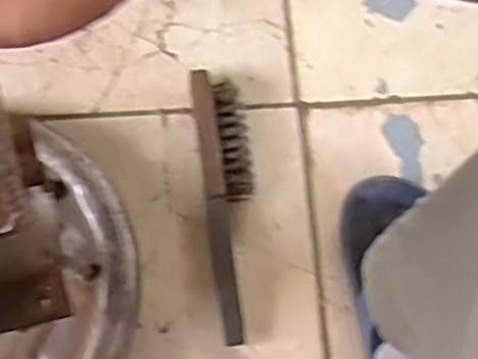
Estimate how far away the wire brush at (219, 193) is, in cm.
60.6
